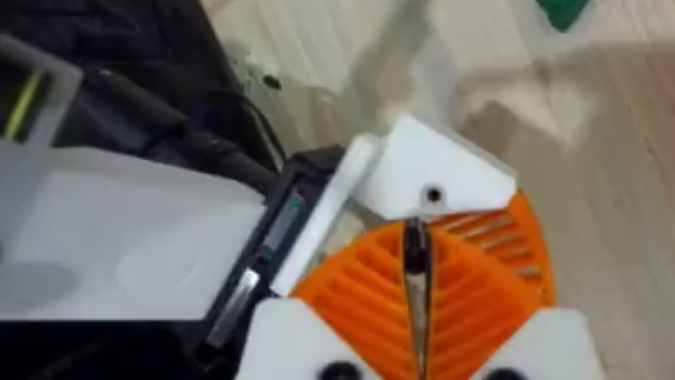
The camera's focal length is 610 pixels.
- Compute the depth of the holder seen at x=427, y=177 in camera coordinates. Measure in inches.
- Its depth is about 9.1 inches.
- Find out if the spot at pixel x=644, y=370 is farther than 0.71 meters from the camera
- no
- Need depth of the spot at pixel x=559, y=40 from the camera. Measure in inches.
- I'd say 14.4 inches.
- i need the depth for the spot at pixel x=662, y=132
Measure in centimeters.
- Close to 35.0 centimeters.
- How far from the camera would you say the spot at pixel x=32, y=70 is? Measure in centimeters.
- 16.1 centimeters, roughly.
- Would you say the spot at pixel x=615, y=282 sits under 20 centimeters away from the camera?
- no
